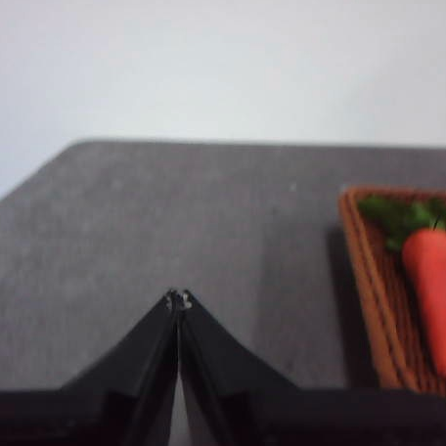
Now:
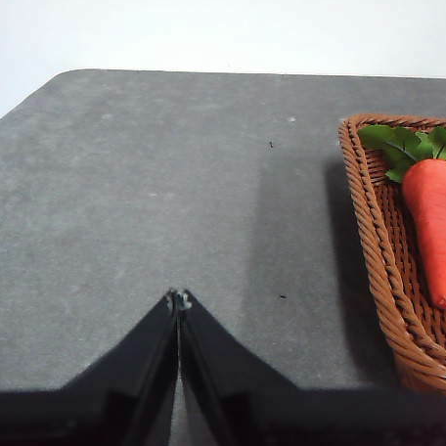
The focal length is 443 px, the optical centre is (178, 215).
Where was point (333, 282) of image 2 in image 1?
[338, 350]
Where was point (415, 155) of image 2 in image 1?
[412, 225]
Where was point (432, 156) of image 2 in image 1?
[429, 227]
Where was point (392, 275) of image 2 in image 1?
[394, 344]
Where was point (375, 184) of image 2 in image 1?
[375, 253]
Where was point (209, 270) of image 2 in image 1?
hidden
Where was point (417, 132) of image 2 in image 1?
[413, 204]
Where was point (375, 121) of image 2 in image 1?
[372, 194]
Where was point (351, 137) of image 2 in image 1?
[350, 208]
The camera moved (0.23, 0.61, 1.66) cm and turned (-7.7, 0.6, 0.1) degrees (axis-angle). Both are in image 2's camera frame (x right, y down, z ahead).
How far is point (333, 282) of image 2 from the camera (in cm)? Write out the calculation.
In image 1: (338, 350)
Lens distortion: small
Without the rotation = (338, 350) rotated by (7.7, -0.6, -0.1) degrees = (328, 287)
Disparity in x = 328 - 333 = -5 px, too small to triangulate
Estimated depth ≈ 31.1 cm
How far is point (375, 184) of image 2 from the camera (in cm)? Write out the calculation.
In image 1: (375, 253)
Lens distortion: small
Without the rotation = (375, 253) rotated by (7.7, -0.6, -0.1) degrees = (369, 193)
Disparity in y = 193 - 184 = 9 px, too small to triangulate
Estimated depth ≈ 40.4 cm
